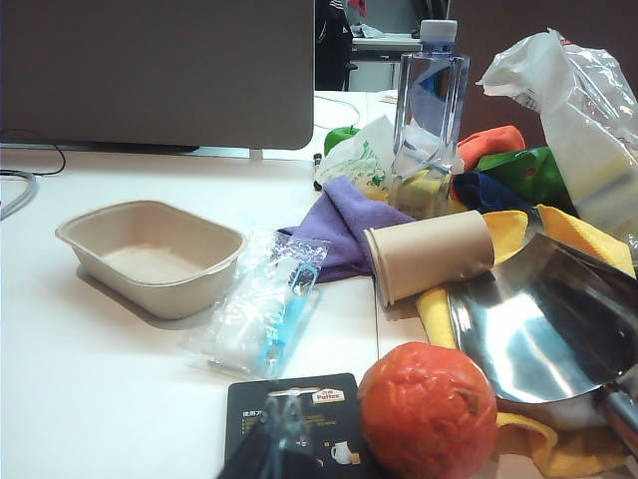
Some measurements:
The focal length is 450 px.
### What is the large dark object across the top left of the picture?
The back of a monitor

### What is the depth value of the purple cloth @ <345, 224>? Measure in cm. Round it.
47 cm

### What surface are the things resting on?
A white desk

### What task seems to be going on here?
The gripper may be about to pick up or sort one of the cluttered items, though the exact task isn't clear.

